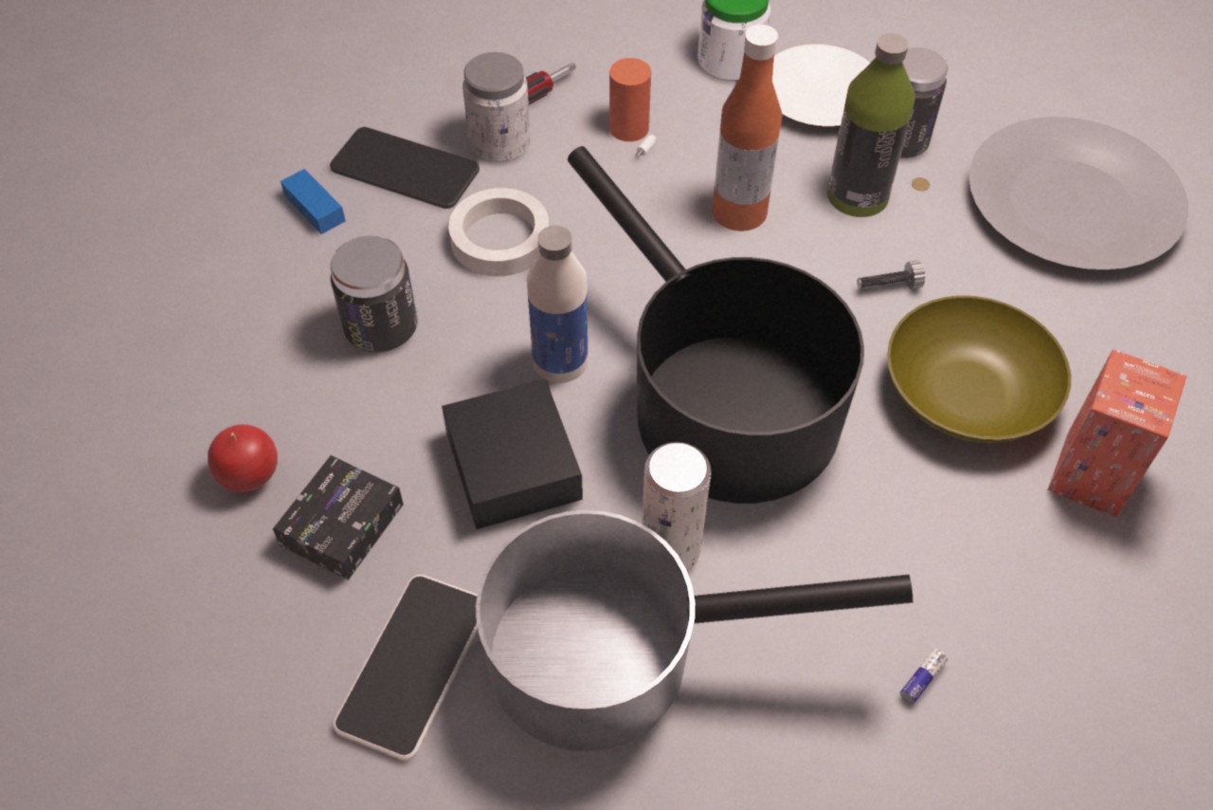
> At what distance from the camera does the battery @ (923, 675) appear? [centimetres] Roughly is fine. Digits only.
102
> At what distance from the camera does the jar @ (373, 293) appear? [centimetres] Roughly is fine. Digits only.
116
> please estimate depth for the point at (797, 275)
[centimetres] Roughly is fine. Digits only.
115
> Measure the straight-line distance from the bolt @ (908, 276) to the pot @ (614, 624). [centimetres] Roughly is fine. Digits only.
49
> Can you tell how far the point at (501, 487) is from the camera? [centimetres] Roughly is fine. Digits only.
109
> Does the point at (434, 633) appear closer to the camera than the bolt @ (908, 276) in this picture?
yes
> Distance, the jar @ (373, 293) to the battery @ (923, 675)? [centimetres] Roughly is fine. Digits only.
59
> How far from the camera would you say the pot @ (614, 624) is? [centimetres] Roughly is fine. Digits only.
106
